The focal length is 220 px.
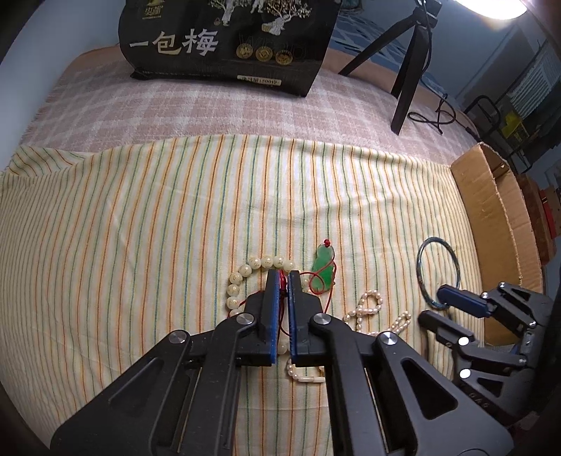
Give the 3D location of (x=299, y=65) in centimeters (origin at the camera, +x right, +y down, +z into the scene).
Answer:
(1.8, -15.2, 17.2)

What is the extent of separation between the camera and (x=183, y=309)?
0.360ft

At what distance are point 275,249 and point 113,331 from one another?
122 mm

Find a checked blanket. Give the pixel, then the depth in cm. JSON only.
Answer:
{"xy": [175, 109], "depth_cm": 16.4}

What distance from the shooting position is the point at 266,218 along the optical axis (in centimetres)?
14.3

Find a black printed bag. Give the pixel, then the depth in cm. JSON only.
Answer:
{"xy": [228, 42], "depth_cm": 15.1}

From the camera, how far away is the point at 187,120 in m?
0.162

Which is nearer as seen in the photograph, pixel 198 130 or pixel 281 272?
pixel 281 272

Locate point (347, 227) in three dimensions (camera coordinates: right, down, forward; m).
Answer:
(0.048, 0.004, 0.154)

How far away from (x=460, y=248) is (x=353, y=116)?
7.51 inches

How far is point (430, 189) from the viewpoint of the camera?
19.5cm

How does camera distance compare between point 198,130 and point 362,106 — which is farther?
point 362,106

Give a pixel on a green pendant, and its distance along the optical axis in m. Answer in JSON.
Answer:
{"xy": [324, 270], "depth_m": 0.138}

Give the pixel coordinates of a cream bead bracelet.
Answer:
[245,269]

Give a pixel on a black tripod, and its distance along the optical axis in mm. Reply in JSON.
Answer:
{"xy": [407, 88], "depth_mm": 196}

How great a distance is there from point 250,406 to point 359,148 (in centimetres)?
21.9

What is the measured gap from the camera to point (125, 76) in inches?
6.81

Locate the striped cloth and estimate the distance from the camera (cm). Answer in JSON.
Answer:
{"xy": [140, 218], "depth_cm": 12.3}

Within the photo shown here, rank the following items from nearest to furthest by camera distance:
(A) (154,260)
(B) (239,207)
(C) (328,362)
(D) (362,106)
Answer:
1. (C) (328,362)
2. (A) (154,260)
3. (B) (239,207)
4. (D) (362,106)

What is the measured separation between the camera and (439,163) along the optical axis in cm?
22.9

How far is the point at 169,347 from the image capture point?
0.059m

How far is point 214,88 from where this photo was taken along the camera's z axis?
185mm

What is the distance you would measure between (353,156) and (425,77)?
64.5 cm
